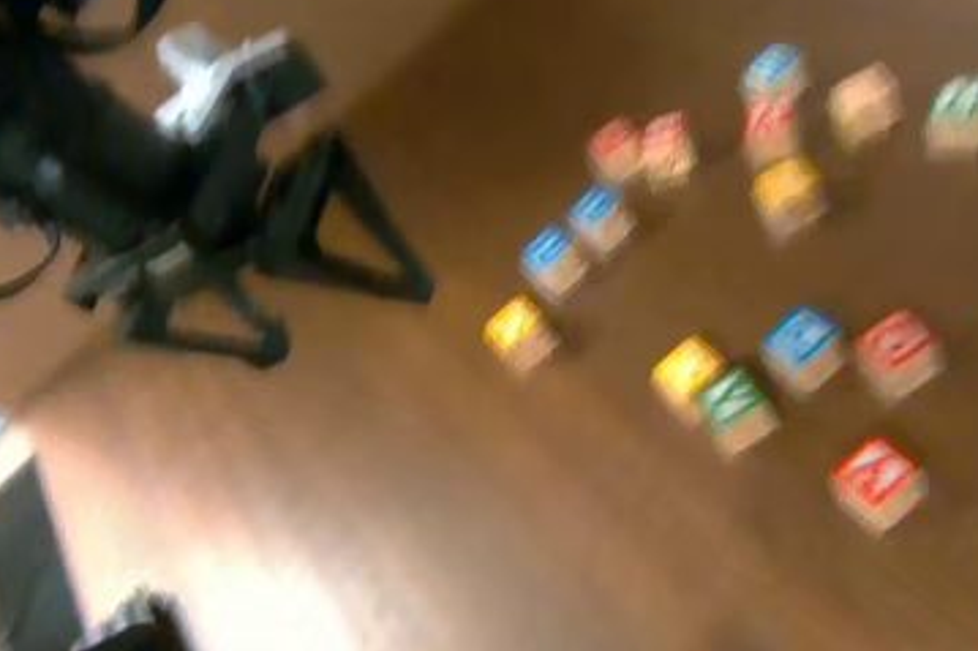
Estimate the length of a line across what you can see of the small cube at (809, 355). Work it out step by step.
Actual span ~ 4.2 cm
Edges: (778, 324), (830, 376)
Span in the image = sqrt((830 - 778)**2 + (376 - 324)**2) = 74 px
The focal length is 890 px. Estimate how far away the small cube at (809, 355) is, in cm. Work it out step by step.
Distance from the camera = focal length * actual span / span in the image = 890 * 4.2 / 74 = 50.5 cm
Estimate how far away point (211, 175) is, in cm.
32.6
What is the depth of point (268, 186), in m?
0.341
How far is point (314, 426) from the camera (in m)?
0.665
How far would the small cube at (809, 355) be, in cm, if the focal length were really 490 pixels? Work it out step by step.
Distance from the camera = focal length * actual span / span in the image = 490 * 4.2 / 74 = 27.8 cm
